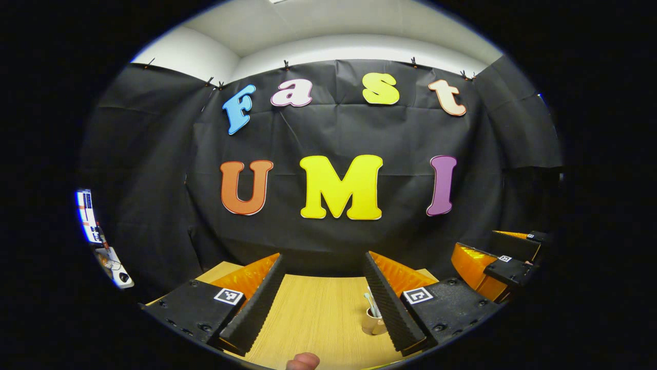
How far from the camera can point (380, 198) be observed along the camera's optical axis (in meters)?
0.414

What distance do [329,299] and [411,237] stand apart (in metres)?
0.346

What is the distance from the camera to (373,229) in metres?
0.417

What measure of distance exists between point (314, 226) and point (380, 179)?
0.738 feet

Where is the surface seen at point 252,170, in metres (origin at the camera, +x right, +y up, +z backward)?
(-0.219, 0.060, -0.451)

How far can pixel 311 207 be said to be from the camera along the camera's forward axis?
0.429 meters

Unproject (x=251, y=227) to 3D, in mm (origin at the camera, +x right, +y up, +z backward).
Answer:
(-226, -134, -443)

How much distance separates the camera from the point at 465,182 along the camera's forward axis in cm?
37.1

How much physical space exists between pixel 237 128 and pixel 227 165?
145 mm

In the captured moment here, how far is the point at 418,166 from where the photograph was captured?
1.306ft

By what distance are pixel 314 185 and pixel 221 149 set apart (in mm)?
359

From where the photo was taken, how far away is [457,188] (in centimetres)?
38.4

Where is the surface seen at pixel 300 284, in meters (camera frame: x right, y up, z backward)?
(-0.083, -0.350, -0.437)

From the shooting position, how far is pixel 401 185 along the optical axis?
406 millimetres

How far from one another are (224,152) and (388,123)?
526 millimetres

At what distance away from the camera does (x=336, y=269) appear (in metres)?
0.427

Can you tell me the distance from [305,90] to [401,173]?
41.4 cm

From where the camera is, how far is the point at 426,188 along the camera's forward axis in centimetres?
39.6
